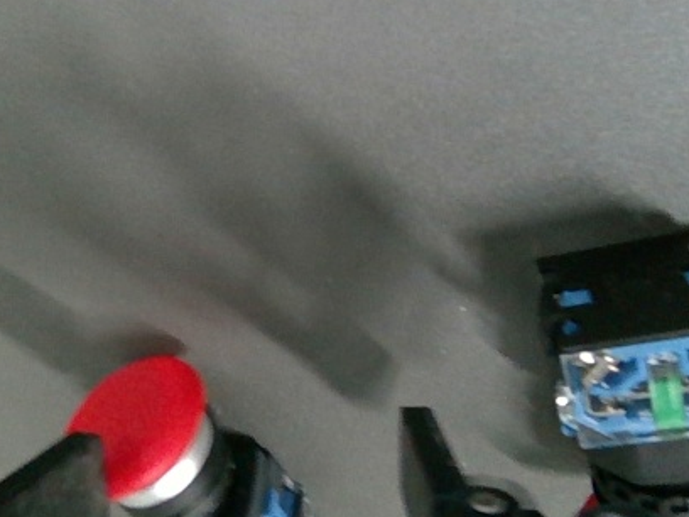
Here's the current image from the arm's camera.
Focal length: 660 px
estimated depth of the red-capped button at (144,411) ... 15.2 centimetres.
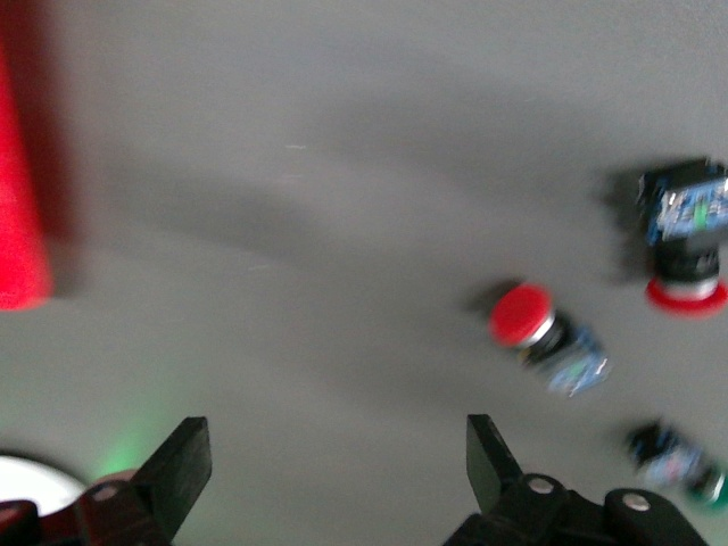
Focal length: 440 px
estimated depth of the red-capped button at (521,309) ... 27.3 centimetres.
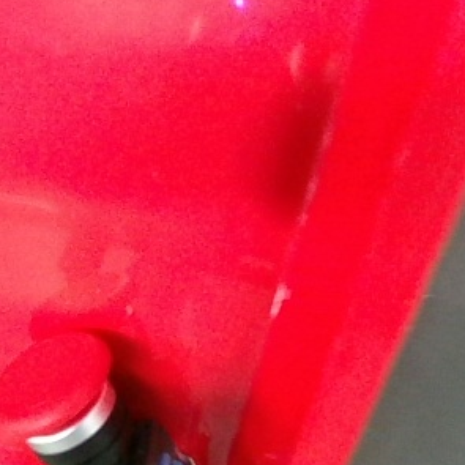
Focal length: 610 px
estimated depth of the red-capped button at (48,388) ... 16.7 centimetres.
